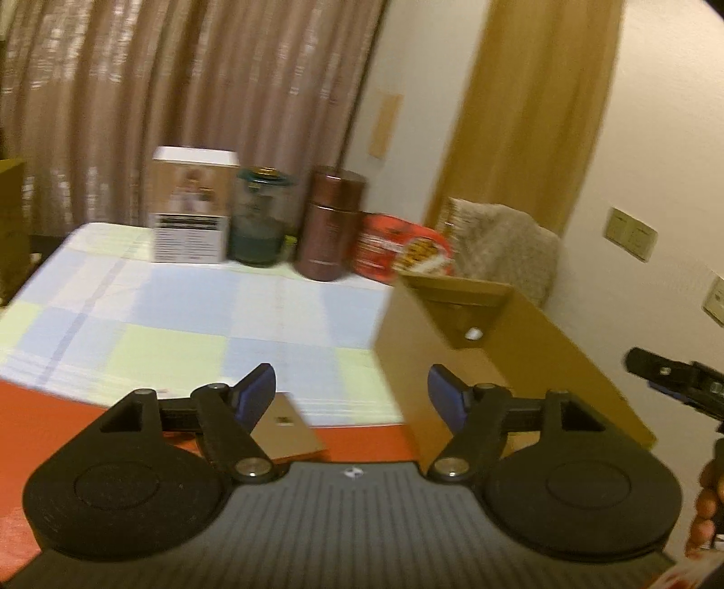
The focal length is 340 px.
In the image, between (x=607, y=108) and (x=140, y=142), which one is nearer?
(x=607, y=108)

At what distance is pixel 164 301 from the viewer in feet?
1.453

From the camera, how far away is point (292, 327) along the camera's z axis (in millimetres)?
482

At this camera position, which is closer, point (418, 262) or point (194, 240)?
point (194, 240)

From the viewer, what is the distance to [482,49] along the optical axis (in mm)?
566

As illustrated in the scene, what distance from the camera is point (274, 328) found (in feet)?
1.538

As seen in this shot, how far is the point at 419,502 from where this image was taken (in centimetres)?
5.0

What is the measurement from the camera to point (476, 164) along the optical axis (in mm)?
712

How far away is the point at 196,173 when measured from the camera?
470 millimetres

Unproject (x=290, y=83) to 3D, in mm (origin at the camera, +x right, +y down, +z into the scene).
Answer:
(-257, -838, 1189)

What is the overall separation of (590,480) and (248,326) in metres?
0.453

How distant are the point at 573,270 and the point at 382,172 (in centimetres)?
66.7

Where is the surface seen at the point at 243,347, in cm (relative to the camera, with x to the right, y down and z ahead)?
(-14.2, 7.7, 41.6)

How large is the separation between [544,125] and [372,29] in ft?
2.949

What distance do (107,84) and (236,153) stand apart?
28.27 inches

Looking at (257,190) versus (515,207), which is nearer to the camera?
(257,190)

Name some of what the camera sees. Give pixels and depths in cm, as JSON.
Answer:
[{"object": "open cardboard box", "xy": [497, 344], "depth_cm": 51.5}, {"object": "white carton", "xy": [192, 204], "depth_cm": 49.4}, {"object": "checked tablecloth", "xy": [159, 317], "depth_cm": 41.1}]

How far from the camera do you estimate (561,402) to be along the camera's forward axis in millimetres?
81
